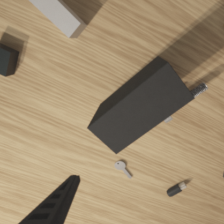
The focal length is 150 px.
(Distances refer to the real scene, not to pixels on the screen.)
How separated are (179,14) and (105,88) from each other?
0.564 feet

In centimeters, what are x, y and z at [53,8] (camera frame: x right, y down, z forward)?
(-7.7, -14.0, 20.8)

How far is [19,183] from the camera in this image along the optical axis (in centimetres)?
41.5

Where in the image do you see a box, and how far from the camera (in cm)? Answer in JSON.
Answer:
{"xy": [140, 105], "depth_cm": 19.1}

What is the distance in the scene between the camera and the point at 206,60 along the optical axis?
0.755 ft

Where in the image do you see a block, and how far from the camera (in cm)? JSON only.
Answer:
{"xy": [53, 8], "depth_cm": 20.8}

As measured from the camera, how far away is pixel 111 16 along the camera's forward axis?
8.94 inches

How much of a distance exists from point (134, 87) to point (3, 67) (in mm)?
218

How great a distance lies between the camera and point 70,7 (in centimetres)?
23.1

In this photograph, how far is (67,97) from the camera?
0.30 meters

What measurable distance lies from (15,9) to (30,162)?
30.0 centimetres

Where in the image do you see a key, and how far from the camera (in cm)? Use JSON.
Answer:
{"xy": [122, 166], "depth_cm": 35.1}

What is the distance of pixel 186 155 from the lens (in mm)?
320

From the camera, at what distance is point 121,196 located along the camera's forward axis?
398 millimetres

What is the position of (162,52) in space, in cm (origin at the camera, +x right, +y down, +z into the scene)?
(8.6, -10.2, 23.7)

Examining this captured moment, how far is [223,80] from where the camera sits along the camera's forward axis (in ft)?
0.79
